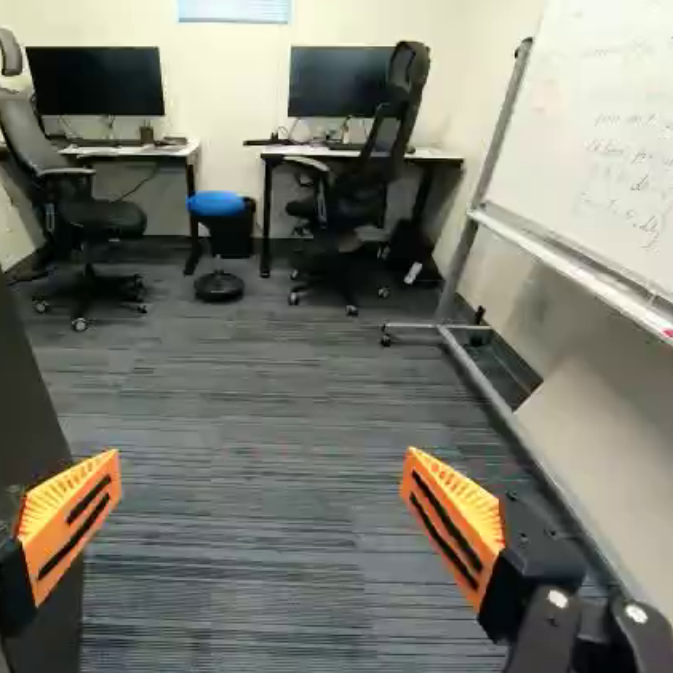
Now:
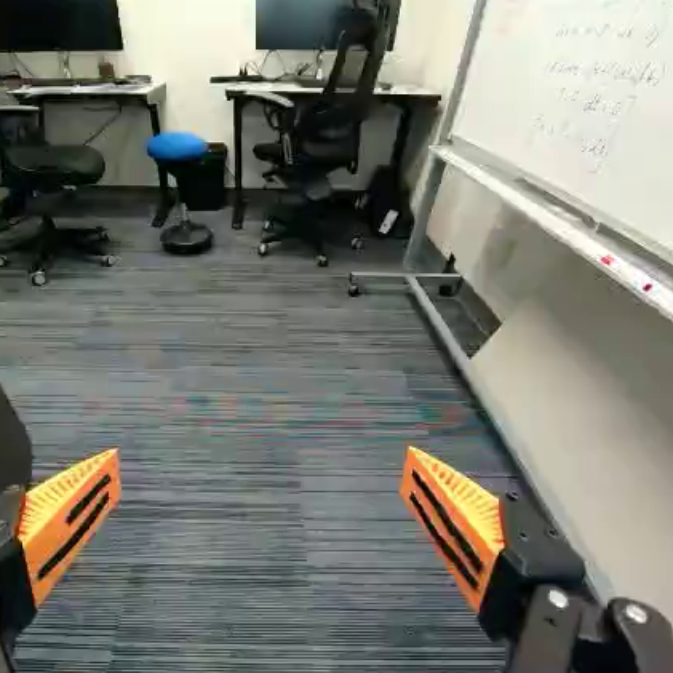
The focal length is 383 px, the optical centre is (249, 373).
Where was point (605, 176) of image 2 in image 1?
[659, 252]
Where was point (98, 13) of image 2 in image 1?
[142, 81]
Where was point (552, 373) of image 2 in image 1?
[605, 432]
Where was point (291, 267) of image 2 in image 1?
[322, 316]
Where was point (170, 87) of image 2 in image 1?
[203, 147]
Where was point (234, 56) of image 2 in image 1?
[266, 122]
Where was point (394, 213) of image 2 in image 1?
[418, 265]
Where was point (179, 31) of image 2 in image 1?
[216, 99]
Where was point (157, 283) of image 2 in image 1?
[193, 330]
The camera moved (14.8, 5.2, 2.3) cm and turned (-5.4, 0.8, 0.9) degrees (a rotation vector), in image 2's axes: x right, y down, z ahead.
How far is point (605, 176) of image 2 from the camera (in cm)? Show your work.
Same point in image 1: (659, 252)
Lens distortion: too large to triangulate
Depth ≈ 79.1 cm
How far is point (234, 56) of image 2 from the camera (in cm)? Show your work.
Same point in image 1: (266, 122)
Lens distortion: small
With the camera's turn undone = (266, 122) rotated by (5.4, -0.8, -0.9) degrees = (257, 67)
Parallax in x = 257 − 234 = 23 px
Pixels from centre = 257 − 249 = 8 px
Depth = (focal length × move right − pixels from centre × move ahead) ÷ parallax = (383 × 14.8 − 8 × 2.3) ÷ 23 = (5668.4 − 18.4) ÷ 23 = 5650 ÷ 23 = 245.7 cm
